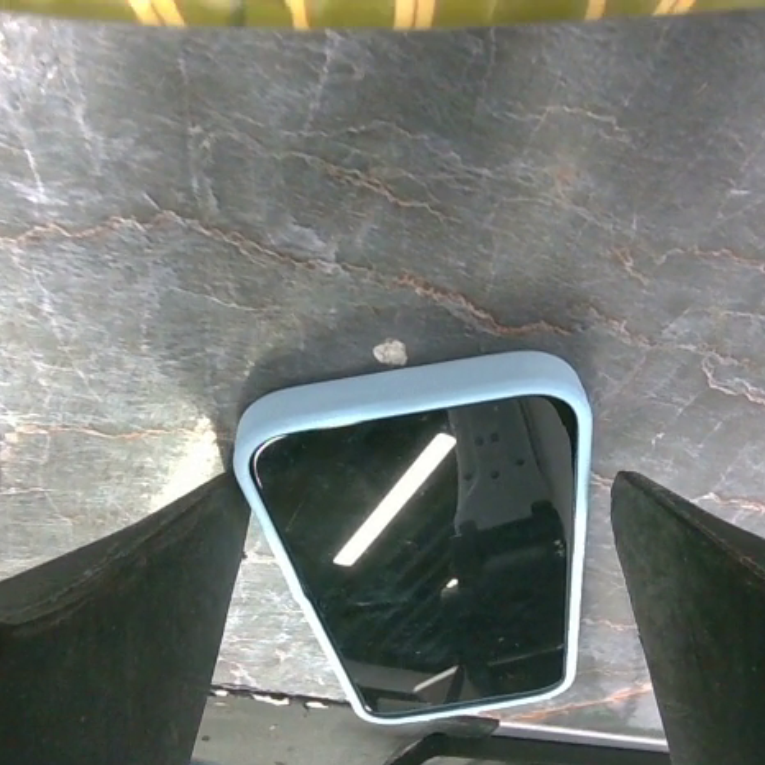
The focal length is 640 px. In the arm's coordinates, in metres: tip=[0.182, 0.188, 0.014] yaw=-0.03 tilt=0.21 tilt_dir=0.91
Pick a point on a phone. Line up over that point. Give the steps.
Phone: pixel (416, 534)
Going straight down, the gripper lands at: (428, 485)
Offset right in the picture: about -0.004 m
Offset up in the picture: about -0.013 m
Picture right, in the arm's axes = (cos(yaw), sin(yaw)) = (cos(-0.03), sin(-0.03)) = (1.000, -0.030)
Picture up, in the arm's axes = (-sin(yaw), cos(yaw)) = (0.030, 1.000)
Move = offset right * picture right + offset up * picture up = -0.004 * (1.000, -0.030) + (-0.013) * (0.030, 1.000) = (-0.004, -0.013) m
Target = tip + move = (0.182, 0.188) + (-0.004, -0.013) = (0.178, 0.175) m
Distance to move = sqrt((-0.004)^2 + (-0.013)^2) = 0.014 m
Lined up before moving (within 0.02 m)? 0.014 < 0.02, so yes
